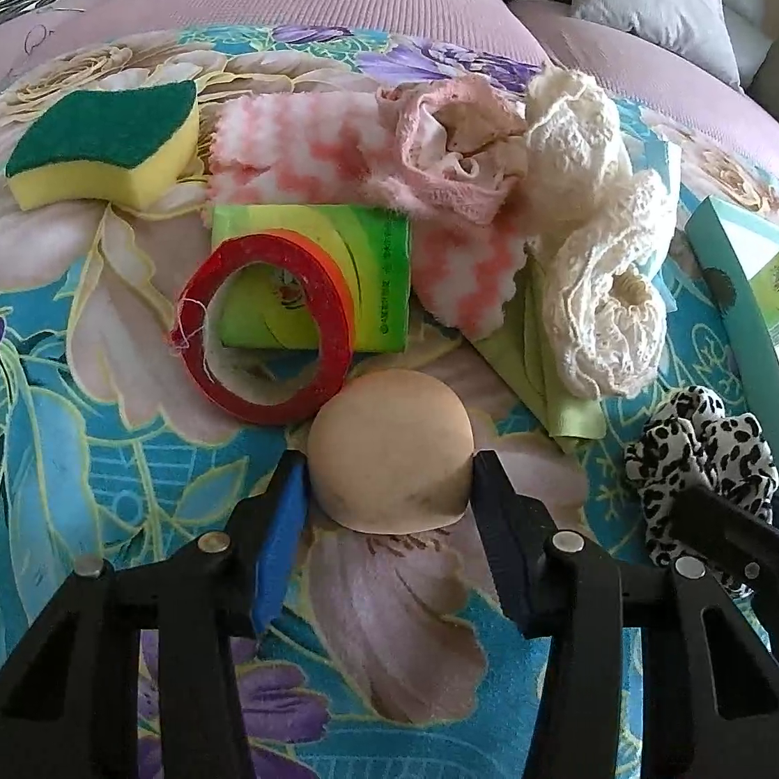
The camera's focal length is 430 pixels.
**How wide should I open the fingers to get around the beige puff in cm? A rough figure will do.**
5cm

